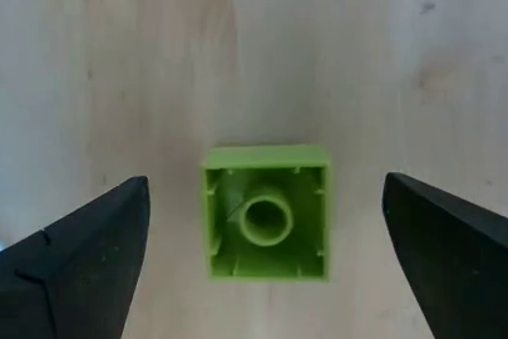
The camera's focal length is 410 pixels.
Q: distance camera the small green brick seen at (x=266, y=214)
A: It's 10.8 centimetres away.
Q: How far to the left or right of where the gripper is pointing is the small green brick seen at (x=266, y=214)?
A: Roughly 0.3 centimetres left for the small green brick seen at (x=266, y=214).
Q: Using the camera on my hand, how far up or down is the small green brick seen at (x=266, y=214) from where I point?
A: Around 0.3 centimetres down, I think.
